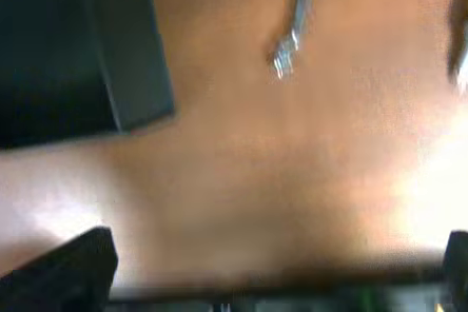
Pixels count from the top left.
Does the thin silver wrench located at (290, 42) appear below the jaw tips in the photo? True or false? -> false
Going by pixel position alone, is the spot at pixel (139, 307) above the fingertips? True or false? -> false
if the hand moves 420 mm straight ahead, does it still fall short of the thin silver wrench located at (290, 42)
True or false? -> false
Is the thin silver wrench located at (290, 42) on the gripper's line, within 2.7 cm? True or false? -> true
